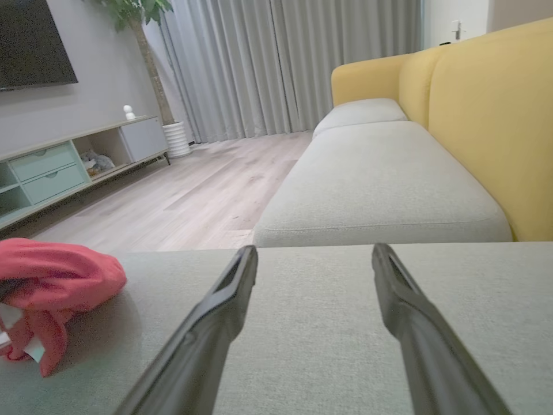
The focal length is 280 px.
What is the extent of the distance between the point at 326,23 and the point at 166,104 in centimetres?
196.3

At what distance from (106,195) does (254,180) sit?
4.332 ft

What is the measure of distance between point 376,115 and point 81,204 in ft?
7.698

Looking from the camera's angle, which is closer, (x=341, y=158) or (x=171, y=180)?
(x=341, y=158)

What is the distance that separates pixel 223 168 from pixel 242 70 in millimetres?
1643

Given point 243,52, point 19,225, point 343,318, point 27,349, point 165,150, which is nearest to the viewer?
point 343,318

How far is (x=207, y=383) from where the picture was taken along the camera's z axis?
0.222 ft

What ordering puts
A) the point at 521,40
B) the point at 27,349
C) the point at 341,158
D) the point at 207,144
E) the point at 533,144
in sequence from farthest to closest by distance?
1. the point at 207,144
2. the point at 341,158
3. the point at 521,40
4. the point at 533,144
5. the point at 27,349

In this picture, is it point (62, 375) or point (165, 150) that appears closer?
point (62, 375)

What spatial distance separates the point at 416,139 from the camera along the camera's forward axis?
1045 mm

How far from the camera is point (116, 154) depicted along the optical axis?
107.47 inches

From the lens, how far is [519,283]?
291mm

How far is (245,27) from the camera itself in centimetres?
346.9

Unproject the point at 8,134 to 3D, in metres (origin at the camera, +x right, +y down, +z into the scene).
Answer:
(-1.856, -0.504, 2.174)

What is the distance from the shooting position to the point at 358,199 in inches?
25.25

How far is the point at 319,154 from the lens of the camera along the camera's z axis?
105.5 cm

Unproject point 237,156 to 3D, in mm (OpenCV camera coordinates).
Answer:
(-391, -513, 3029)

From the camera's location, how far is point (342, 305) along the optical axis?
1.043 ft

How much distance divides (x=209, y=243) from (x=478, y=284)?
121.2cm

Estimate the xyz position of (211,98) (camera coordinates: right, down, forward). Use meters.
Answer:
(-0.818, -1.397, 3.909)

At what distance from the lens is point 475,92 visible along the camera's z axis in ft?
2.503

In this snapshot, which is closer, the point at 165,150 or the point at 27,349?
the point at 27,349

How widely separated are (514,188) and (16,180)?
8.091 ft
